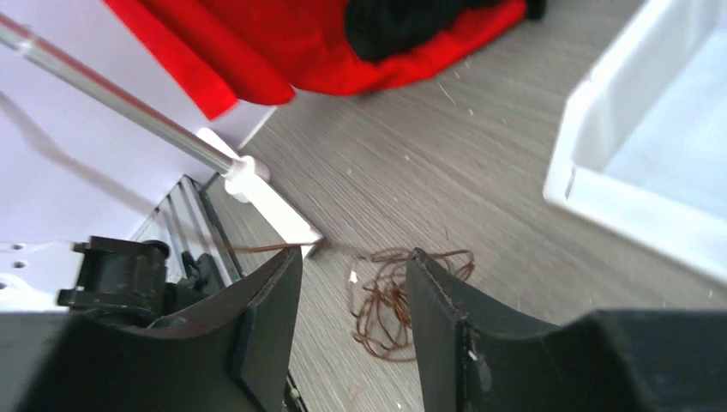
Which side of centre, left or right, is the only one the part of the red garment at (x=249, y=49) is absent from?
right
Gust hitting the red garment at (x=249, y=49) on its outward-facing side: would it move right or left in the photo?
right
